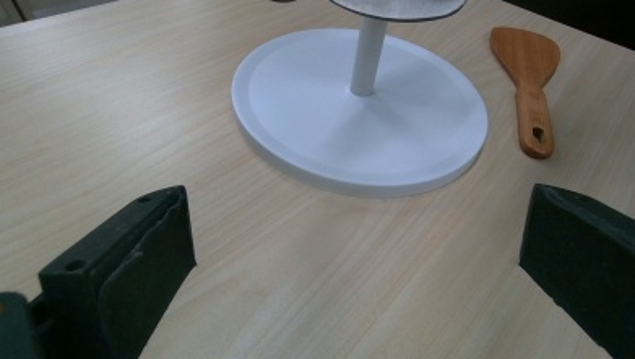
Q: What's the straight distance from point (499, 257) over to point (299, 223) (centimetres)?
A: approximately 12.0 cm
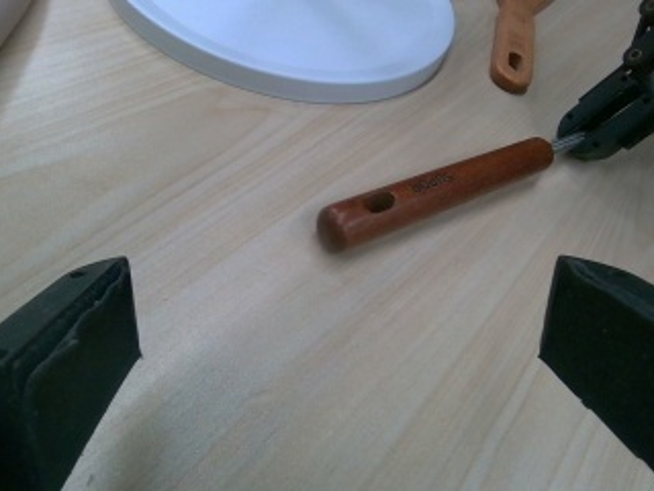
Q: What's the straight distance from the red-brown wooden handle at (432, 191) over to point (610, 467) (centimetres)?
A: approximately 11.2 cm
